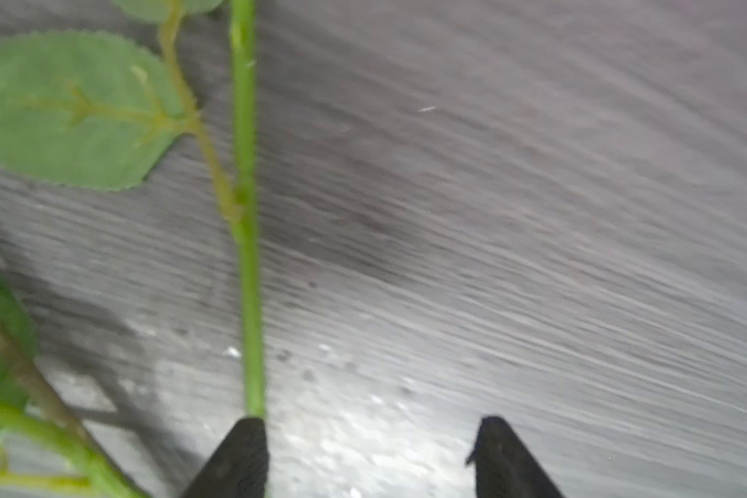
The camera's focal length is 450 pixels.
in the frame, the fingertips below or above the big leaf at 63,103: below
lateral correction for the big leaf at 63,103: left
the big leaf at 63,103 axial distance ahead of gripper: 33 millimetres
